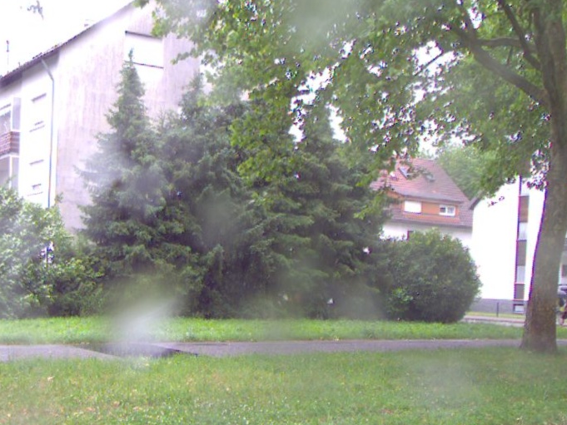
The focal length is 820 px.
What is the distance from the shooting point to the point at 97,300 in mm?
28659

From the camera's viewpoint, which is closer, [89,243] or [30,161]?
[89,243]

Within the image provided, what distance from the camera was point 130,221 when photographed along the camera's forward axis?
2929 centimetres

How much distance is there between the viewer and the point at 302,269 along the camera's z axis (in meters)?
33.6

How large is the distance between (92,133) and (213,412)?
27.7 metres

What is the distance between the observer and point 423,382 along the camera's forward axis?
36.3 ft

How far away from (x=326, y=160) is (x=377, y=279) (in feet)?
17.8

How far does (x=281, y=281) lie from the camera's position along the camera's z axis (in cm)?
3282

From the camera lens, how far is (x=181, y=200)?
101 ft

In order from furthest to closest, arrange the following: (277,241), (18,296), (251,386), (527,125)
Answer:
(277,241), (527,125), (18,296), (251,386)

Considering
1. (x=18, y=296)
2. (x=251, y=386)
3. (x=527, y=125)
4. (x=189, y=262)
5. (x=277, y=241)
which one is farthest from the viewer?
(x=277, y=241)

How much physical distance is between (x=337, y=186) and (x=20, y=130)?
46.4 ft

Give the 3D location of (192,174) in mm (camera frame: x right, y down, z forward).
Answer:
(-3548, -1448, 31978)

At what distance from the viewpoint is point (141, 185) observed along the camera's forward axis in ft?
99.5

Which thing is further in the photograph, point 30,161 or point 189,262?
point 30,161

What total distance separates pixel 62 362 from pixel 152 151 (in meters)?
20.5

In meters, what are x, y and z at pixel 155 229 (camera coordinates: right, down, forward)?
(-4.66, 0.57, 29.73)

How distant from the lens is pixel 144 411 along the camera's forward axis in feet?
24.8

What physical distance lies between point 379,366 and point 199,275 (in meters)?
19.1

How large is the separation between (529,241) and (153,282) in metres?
15.1

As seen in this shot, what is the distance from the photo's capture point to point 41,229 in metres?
26.1

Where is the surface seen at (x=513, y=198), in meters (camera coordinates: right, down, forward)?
(14.83, -0.71, 60.15)
